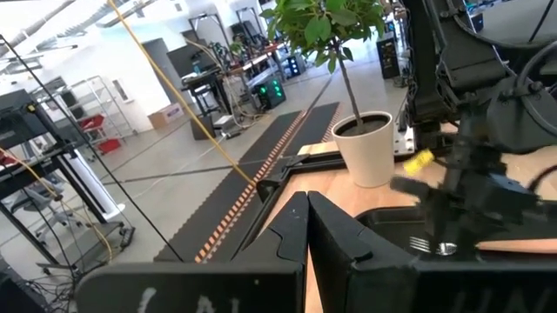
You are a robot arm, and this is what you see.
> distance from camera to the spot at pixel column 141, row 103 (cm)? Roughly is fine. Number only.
579
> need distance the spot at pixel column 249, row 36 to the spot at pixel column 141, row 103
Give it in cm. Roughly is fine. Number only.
263
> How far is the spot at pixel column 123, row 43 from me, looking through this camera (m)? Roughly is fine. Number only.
5.42
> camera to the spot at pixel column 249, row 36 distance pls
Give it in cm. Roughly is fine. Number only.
509
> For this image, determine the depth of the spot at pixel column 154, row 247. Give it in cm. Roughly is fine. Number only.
225
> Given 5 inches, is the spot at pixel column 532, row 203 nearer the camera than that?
no
